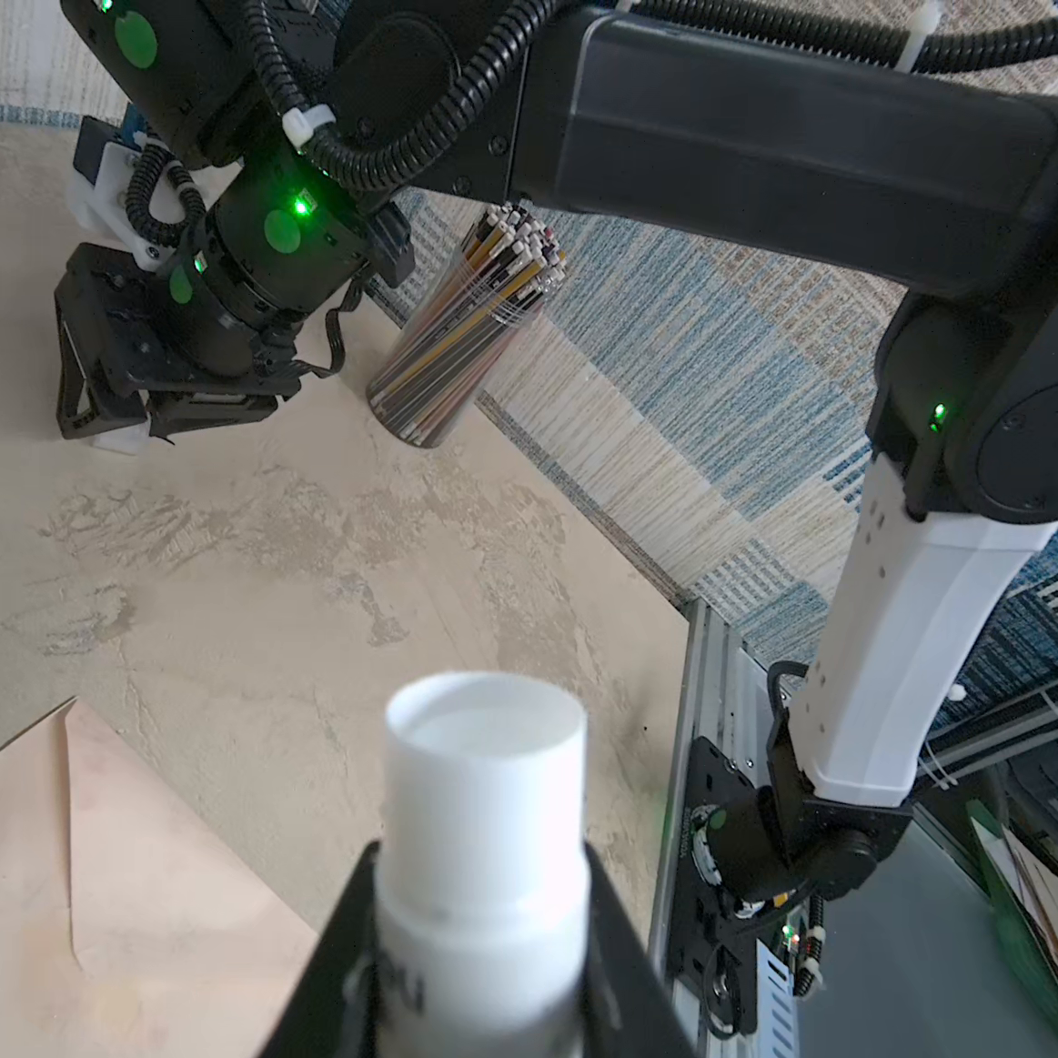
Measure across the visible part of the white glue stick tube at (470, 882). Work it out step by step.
Real span ≈ 2.4 cm
Edges: (375, 882), (589, 882)
Span in the image = 589 − 375 = 214 px
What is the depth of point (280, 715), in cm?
32.9
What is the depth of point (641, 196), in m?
0.213
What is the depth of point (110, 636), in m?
0.300
